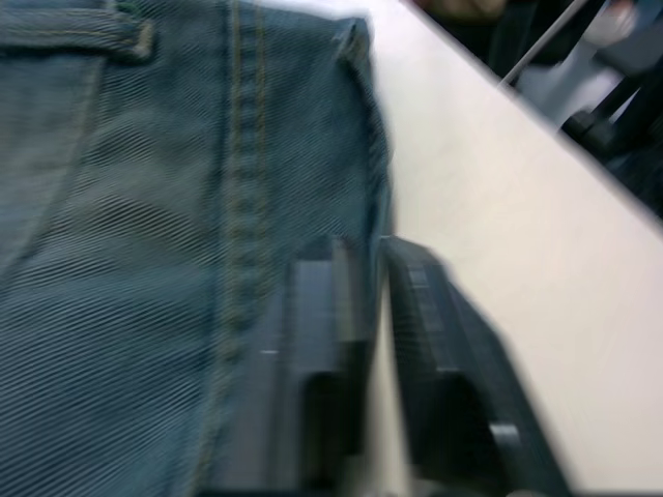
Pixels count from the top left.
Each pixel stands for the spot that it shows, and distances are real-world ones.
From point (94, 245) to point (230, 325) it is four centimetres.
Straight-line distance, point (191, 436) to point (40, 379): three centimetres.
Of point (323, 334) and point (40, 379), the one farther from the camera is point (40, 379).
The camera sees point (230, 325) at a depth of nine centimetres.
In camera coordinates, point (113, 372) has a depth of nine centimetres.
Relative to the camera, point (94, 245) sits at a depth of ten centimetres.
